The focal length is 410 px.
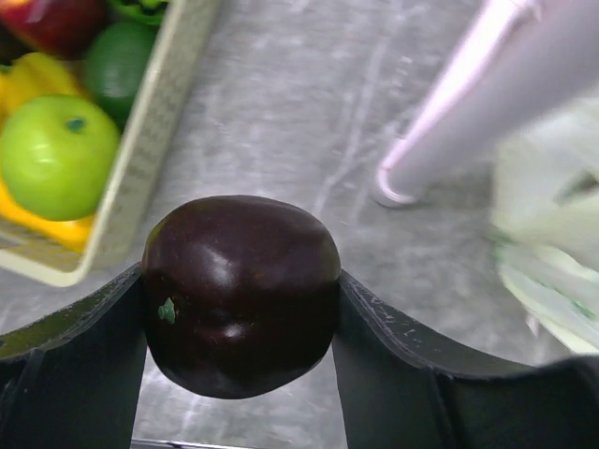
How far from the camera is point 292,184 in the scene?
0.335 metres

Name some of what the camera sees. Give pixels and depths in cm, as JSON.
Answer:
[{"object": "glossy dark purple-black fruit", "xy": [241, 295], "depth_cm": 10.8}, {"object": "slotted basket", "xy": [147, 159], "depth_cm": 29.5}]

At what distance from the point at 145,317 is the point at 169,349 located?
0.042 feet

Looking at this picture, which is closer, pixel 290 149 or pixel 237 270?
pixel 237 270

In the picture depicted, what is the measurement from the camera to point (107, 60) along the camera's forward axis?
0.276m

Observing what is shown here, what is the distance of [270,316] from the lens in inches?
4.39

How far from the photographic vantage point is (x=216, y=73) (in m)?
0.340

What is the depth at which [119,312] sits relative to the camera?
0.099 meters

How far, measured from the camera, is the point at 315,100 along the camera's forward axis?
0.338 m

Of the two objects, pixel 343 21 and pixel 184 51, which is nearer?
pixel 184 51

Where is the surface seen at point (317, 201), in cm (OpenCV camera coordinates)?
(1.4, -1.9, 33.4)

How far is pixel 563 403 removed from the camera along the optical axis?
0.134 feet

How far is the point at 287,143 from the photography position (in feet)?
1.103

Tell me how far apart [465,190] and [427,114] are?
70 millimetres

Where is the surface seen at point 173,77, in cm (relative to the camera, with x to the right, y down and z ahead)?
(-9.4, -10.9, 29.2)

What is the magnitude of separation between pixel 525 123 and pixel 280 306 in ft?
0.330

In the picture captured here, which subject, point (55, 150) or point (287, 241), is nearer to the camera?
point (287, 241)
